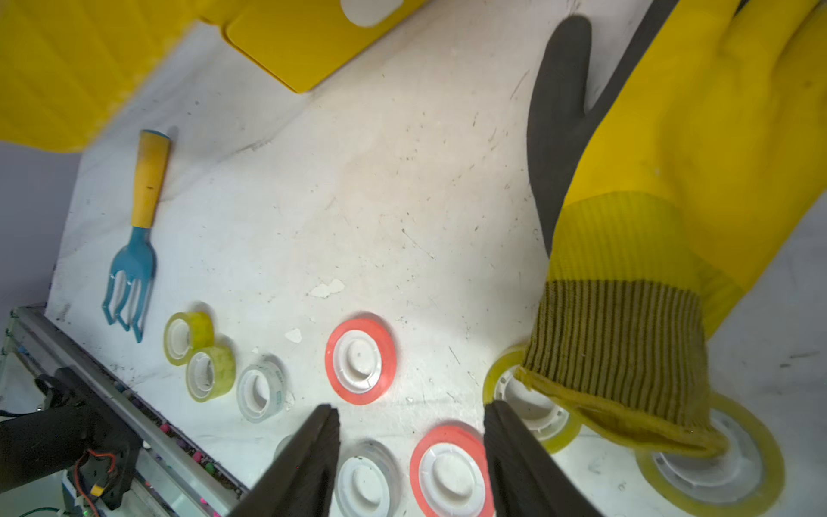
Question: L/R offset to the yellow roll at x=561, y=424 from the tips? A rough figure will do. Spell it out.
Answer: right seventy-four millimetres

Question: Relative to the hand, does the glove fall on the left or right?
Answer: right

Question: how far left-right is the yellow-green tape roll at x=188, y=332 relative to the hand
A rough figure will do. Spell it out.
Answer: left two hundred eighteen millimetres

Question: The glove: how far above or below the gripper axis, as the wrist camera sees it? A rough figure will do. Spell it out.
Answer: up sixty millimetres

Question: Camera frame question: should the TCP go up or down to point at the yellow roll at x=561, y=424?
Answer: down

